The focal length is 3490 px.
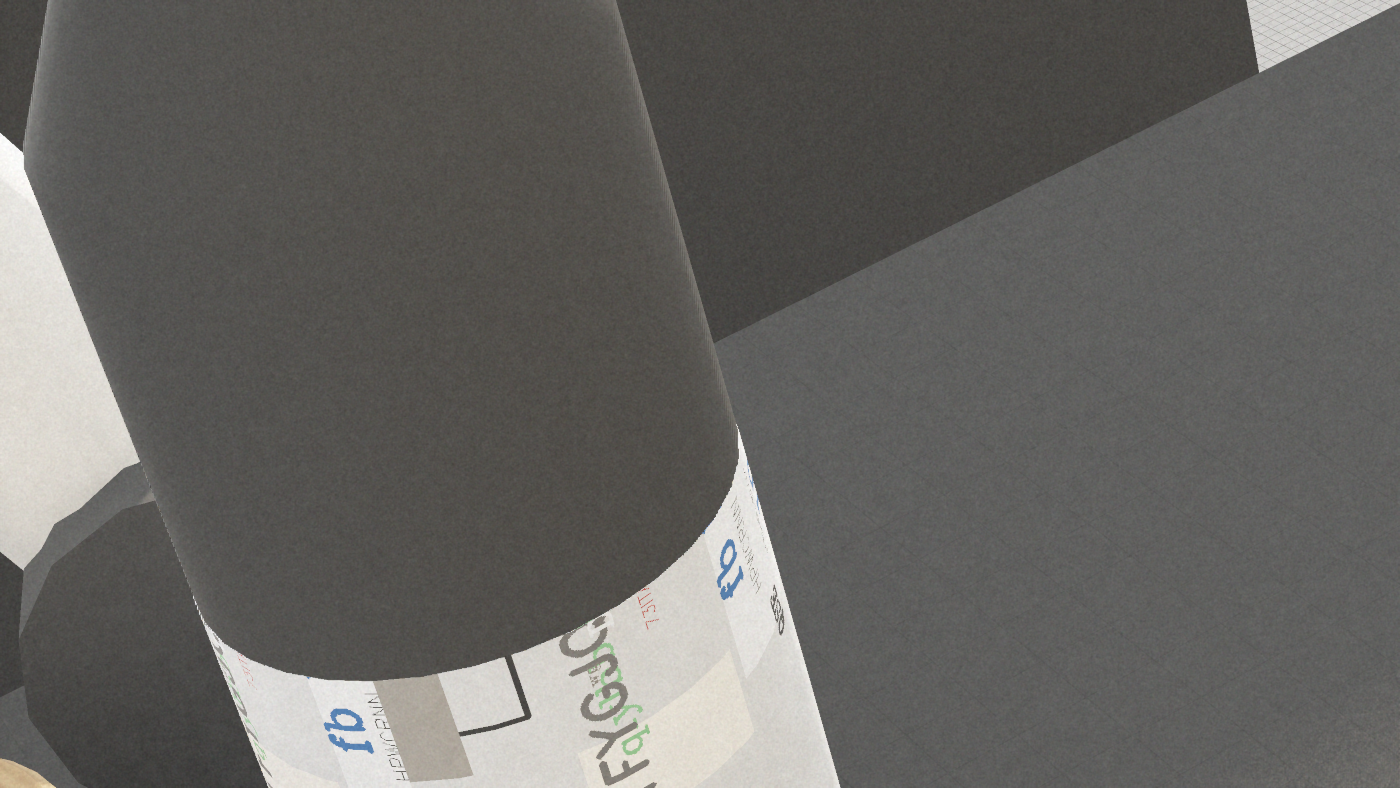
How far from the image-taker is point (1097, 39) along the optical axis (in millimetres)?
1321

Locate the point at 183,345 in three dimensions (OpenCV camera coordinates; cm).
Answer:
(-7.1, -0.7, 48.1)

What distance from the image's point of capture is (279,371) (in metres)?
0.478

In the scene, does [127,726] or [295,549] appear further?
[127,726]

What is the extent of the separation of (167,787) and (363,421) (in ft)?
0.510

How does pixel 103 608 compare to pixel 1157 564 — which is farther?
pixel 1157 564

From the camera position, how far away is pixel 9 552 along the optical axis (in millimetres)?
611

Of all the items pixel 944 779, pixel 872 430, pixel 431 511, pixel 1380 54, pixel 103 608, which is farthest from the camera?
pixel 1380 54

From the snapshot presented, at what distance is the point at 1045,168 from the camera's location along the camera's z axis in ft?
4.373

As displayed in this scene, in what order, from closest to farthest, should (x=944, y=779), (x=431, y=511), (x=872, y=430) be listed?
1. (x=431, y=511)
2. (x=944, y=779)
3. (x=872, y=430)

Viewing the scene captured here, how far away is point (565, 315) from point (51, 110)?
0.077 meters

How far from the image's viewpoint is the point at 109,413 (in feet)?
1.944

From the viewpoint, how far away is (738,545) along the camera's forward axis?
0.529 meters

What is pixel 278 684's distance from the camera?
51.8cm

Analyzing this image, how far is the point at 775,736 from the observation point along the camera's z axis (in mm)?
542

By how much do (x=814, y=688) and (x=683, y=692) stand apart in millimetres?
220

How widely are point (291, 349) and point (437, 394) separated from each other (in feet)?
0.069

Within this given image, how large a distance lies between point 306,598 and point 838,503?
0.306m

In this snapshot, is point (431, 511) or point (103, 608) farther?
point (103, 608)

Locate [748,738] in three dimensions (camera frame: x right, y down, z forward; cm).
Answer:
(0.7, 5.3, 53.5)

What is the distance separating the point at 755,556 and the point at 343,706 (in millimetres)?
68

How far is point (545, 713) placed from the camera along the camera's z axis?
1.675ft

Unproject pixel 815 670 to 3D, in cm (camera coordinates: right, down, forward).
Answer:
(2.5, 5.9, 74.5)
